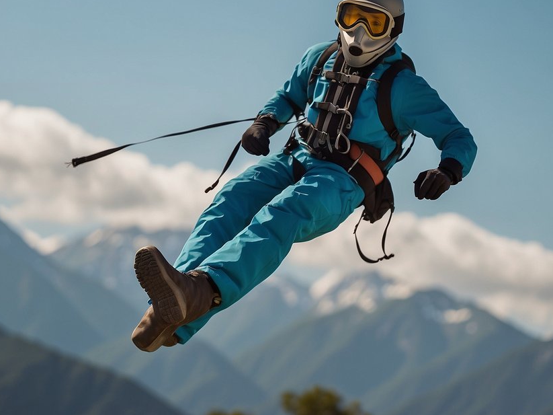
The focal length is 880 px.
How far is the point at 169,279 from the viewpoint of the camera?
6069 millimetres

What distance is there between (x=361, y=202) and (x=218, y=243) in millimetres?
1469

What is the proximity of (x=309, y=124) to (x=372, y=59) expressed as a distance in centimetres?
83

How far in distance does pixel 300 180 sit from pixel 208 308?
1.70 meters

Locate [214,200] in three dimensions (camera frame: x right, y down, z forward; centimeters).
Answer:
(-55, -7, 782)

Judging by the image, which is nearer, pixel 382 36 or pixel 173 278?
pixel 173 278

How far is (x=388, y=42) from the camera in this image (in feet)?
26.9

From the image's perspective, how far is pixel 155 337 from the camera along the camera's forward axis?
6.18 meters

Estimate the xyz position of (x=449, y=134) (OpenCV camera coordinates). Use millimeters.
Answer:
(1529, -650, 7894)

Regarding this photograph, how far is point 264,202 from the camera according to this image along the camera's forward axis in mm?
7948

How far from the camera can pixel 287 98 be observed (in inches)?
356

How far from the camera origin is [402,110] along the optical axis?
798 centimetres

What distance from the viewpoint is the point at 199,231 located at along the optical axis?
7497mm

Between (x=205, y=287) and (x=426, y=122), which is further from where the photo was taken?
(x=426, y=122)

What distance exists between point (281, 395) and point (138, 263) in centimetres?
7465

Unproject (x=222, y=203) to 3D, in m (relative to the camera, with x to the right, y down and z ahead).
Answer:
(-0.47, -0.04, 7.70)

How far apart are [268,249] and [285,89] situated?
8.91ft

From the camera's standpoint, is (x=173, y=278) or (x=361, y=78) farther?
(x=361, y=78)

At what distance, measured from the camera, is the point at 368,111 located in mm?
7984

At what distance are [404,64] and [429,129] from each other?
71 cm

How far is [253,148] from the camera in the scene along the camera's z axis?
853cm
